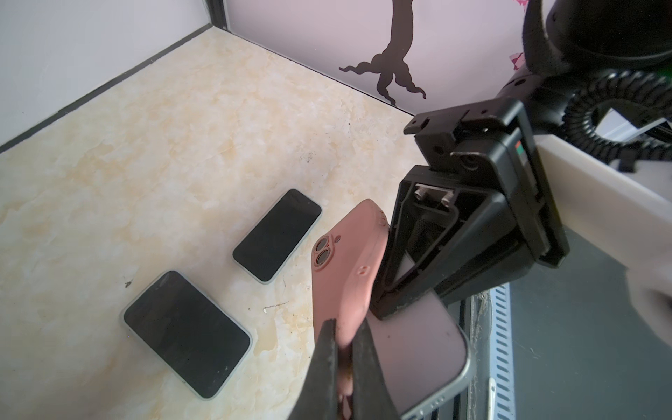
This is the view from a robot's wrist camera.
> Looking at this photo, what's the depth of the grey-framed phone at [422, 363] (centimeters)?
9.4 centimeters
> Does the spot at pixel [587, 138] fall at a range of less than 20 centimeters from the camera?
yes
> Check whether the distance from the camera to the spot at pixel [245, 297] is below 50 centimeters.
yes
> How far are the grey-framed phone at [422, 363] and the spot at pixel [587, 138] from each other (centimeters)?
12.4 centimeters
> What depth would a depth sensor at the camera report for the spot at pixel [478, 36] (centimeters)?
51.2 centimeters
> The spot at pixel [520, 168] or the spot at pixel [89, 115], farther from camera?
the spot at pixel [89, 115]
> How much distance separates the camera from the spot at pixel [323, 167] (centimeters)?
47.0 centimeters
